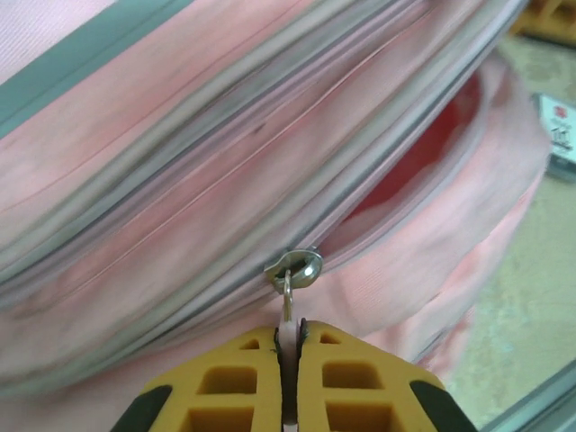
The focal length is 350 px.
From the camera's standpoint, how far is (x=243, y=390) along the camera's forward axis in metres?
0.073

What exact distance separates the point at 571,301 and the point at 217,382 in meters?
0.326

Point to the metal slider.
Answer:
(297, 268)

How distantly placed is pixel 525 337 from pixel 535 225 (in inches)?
3.86

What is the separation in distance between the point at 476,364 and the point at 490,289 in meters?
0.058

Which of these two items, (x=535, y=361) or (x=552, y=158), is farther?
(x=552, y=158)

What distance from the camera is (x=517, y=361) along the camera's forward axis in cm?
25.2

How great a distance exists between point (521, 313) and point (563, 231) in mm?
95

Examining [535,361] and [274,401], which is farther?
[535,361]

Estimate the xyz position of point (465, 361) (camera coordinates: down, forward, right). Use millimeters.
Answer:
(103, 242, 126)

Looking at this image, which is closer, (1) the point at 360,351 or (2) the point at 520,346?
(1) the point at 360,351

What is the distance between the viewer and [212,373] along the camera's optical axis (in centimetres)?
7.0

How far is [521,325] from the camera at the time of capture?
0.862ft

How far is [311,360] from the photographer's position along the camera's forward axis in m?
0.071

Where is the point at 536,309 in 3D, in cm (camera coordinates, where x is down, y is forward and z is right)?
(7.5, 27.1, 19.7)

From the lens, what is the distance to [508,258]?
0.280m

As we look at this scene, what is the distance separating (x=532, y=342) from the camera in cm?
26.0

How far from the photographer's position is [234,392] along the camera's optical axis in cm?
7.3
